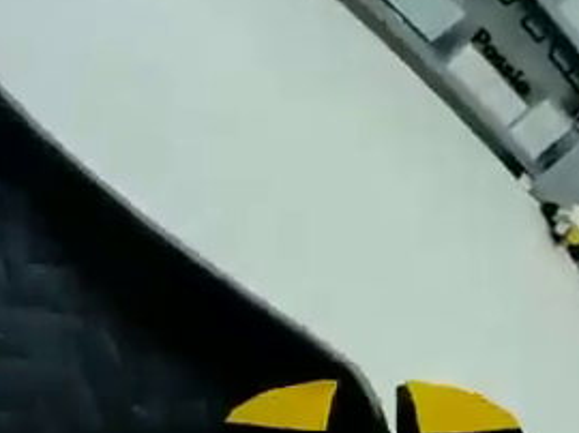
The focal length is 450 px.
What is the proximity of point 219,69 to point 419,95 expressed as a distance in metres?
0.513

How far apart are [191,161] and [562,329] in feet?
1.508

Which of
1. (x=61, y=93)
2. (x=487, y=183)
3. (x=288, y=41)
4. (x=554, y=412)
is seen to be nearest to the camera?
(x=61, y=93)

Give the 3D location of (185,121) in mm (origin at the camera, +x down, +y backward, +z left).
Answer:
(-50, -235, 56)

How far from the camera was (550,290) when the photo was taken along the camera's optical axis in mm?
513

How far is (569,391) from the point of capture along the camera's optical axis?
0.346m

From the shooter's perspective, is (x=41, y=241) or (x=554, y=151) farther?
(x=554, y=151)

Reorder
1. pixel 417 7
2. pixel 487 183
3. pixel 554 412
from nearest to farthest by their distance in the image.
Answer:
pixel 554 412 → pixel 487 183 → pixel 417 7

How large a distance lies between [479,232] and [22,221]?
1.429 ft

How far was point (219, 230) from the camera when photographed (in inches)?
7.92

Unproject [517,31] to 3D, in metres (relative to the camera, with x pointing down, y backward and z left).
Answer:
(-1.038, -2.156, -1.261)

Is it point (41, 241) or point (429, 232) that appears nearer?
point (41, 241)

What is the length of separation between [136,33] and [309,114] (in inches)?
6.04

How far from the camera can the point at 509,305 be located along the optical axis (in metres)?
0.377

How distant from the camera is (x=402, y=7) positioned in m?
1.934

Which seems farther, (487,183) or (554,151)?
(554,151)

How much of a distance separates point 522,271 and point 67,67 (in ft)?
1.608

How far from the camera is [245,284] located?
0.621 feet

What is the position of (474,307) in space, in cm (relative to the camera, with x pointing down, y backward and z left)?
(7.4, -32.8, -14.2)

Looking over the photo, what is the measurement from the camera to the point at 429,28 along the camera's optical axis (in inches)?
77.55

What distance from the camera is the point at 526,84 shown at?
229.4 cm

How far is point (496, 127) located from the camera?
193.5 cm

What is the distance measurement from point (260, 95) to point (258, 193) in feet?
0.347
